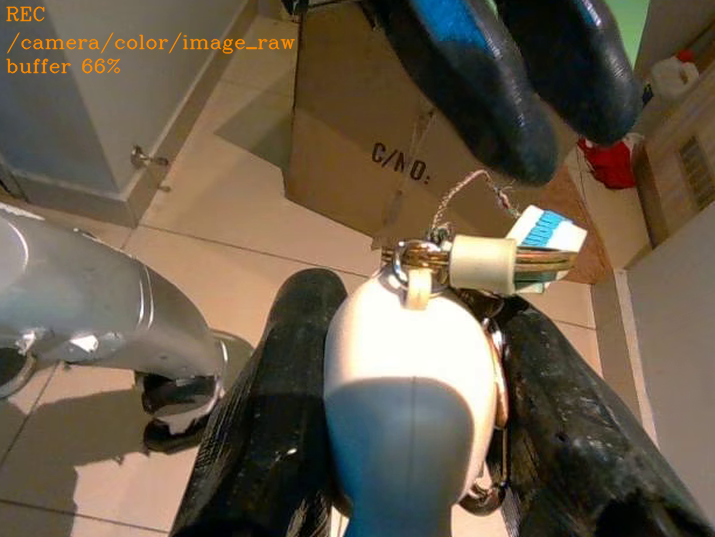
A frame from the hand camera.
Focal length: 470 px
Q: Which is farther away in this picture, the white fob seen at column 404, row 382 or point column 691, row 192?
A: Point column 691, row 192.
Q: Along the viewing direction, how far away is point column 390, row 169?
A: 35in.
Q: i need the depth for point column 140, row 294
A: 14in.
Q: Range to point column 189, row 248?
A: 39in.
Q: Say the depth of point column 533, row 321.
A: 3in.
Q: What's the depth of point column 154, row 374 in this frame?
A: 17in.
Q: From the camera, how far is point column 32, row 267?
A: 11in.
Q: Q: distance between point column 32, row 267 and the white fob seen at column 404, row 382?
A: 11in.
